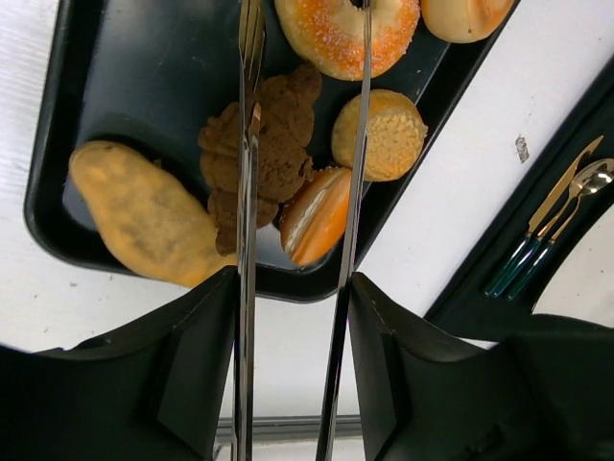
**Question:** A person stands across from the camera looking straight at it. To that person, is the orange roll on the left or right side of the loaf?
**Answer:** left

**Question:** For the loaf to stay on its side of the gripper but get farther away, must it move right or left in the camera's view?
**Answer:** left

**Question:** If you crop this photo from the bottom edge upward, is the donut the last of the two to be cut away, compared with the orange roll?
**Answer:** yes

